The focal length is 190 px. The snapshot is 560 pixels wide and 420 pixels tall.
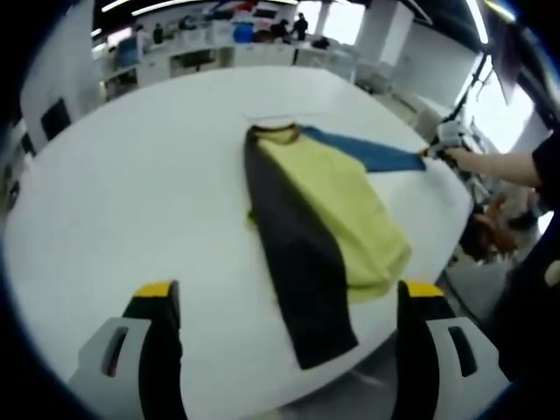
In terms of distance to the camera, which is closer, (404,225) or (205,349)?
(205,349)

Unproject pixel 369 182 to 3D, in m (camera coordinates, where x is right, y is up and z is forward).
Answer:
(0.186, 0.051, 0.390)

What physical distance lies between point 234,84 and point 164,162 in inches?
19.06

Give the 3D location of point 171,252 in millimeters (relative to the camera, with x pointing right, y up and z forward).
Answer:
(-176, -72, 239)

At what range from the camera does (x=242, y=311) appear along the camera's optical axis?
214mm

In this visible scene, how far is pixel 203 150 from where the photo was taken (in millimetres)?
370

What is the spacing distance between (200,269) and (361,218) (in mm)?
276

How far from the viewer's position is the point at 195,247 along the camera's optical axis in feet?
0.828

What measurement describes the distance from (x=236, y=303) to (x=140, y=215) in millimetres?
228

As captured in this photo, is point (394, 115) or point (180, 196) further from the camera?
point (394, 115)

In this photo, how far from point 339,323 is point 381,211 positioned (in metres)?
0.226

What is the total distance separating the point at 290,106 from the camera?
21.56 inches

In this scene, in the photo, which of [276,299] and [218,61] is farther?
[218,61]

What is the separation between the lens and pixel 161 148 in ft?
1.169

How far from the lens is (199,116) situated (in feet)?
1.466

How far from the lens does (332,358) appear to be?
186 millimetres

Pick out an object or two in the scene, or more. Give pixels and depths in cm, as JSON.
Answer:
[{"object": "white table", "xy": [131, 201], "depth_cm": 26.7}, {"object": "blue sleeve", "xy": [363, 153], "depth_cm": 45.2}, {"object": "dark grey sleeve", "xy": [297, 262], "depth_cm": 24.1}]

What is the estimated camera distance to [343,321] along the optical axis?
219 millimetres
